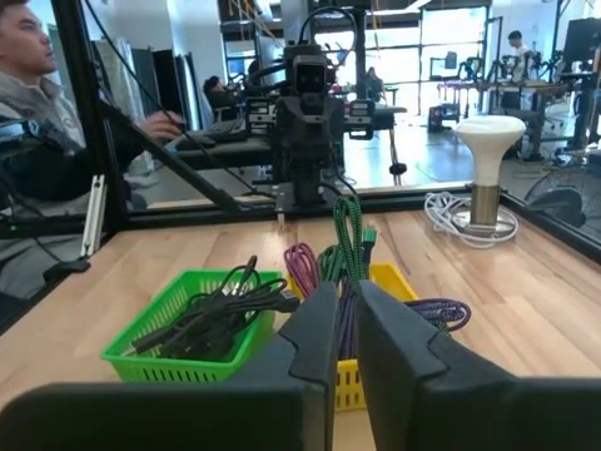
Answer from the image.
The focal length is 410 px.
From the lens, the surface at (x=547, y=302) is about 435 millimeters away.
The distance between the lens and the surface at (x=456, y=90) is 4414 millimeters.
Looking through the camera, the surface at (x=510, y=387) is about 41 millimeters away.
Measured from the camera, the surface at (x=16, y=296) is 587 millimeters away.
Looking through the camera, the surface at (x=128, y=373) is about 310 millimeters away.
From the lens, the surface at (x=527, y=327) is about 398 millimeters away.
